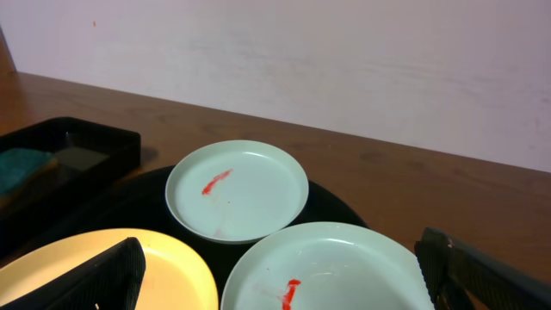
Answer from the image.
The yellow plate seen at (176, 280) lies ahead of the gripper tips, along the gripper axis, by 11.8 cm.
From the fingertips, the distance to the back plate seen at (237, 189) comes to 29.2 cm.
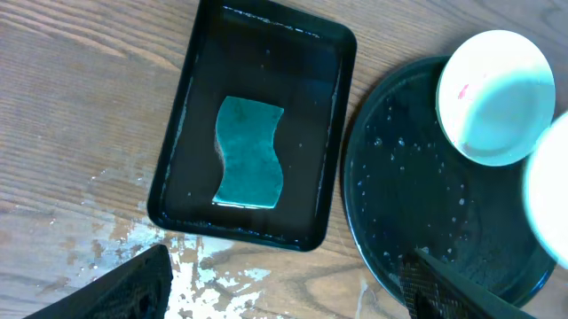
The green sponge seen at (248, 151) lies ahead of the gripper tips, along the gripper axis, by 21.5 cm.
